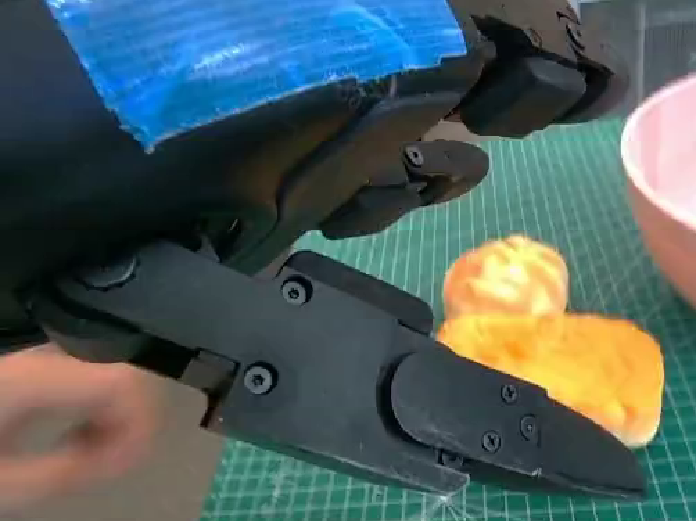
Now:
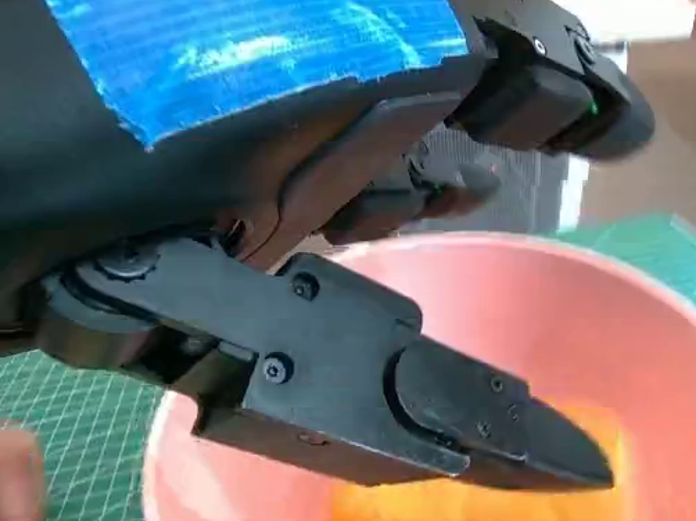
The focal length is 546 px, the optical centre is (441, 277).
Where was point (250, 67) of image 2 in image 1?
moved
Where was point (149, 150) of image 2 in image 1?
on the gripper
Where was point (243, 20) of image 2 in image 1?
moved
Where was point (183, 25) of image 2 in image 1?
moved
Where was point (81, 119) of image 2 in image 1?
on the gripper
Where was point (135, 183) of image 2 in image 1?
on the gripper
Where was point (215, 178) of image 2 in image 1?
on the gripper
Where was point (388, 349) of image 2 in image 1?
on the gripper
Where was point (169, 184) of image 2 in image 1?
on the gripper
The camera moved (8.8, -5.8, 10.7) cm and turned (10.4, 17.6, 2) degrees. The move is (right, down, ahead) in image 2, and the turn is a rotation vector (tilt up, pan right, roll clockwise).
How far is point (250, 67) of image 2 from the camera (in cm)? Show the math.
Same point in image 1: it moved, so can't triangulate
Depth by eye ~ 5.7 cm
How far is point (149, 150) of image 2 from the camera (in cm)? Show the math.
Same point in image 1: it moves with the camera, so can't triangulate
Depth by eye ~ 5.4 cm
